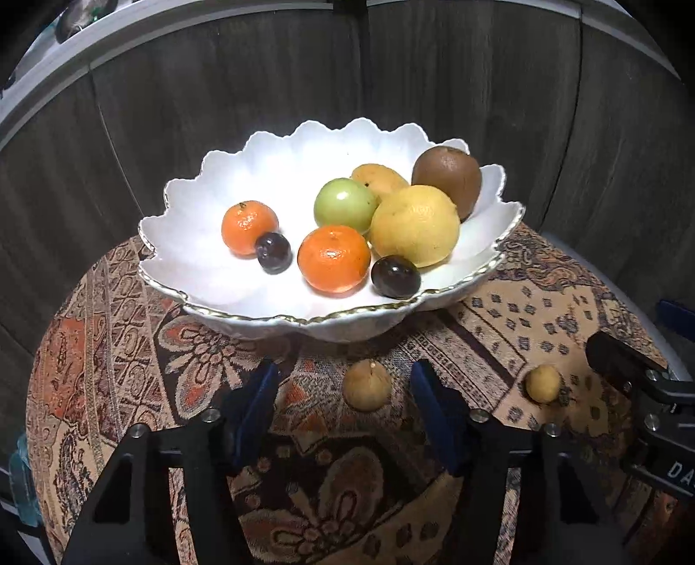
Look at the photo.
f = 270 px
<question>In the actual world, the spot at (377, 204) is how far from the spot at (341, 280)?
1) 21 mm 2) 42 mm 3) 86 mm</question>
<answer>3) 86 mm</answer>
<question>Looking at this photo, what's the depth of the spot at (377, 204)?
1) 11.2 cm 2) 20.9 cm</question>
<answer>2) 20.9 cm</answer>
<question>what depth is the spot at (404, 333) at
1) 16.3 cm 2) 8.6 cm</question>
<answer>1) 16.3 cm</answer>
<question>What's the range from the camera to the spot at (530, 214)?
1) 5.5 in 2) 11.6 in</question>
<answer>2) 11.6 in</answer>
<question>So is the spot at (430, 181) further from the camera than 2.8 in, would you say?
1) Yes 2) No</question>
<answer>1) Yes</answer>
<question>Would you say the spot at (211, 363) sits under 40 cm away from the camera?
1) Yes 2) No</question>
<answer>1) Yes</answer>
